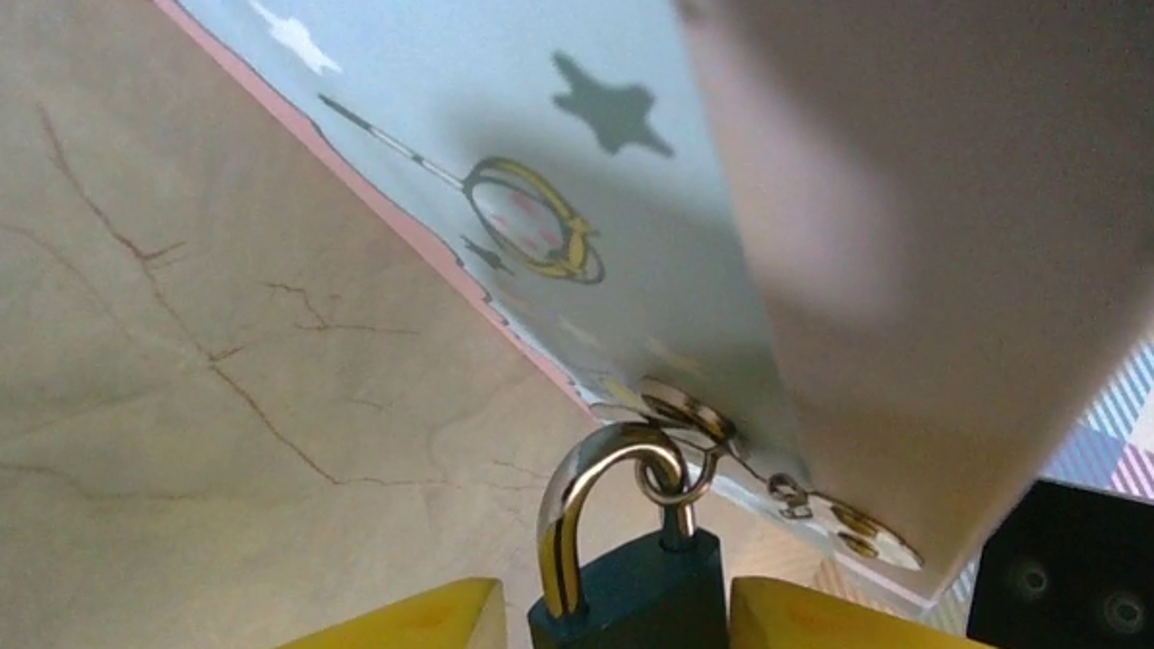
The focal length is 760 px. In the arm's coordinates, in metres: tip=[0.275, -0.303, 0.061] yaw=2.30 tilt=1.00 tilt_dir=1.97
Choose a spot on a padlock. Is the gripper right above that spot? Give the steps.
Padlock: at (626, 628)
Going straight down, the gripper lands at: (615, 613)
Error right in the picture ≈ -0.004 m
Error up in the picture ≈ 0.008 m
Picture right, in the arm's axes = (cos(yaw), sin(yaw)) = (cos(2.30), sin(2.30)) = (-0.666, 0.746)
Picture up, in the arm's axes = (-sin(yaw), cos(yaw)) = (-0.746, -0.666)
Move = error right × picture right + error up × picture up = -0.004 × (-0.666, 0.746) + 0.008 × (-0.746, -0.666) = (-0.003, -0.008) m
New position = tip + move = (0.275, -0.303) + (-0.003, -0.008) = (0.272, -0.311) m
Length of the move = √((-0.003)² + (-0.008)²) = 0.009 m
Lined up (within 0.02 m)? 0.009 < 0.02, so yes
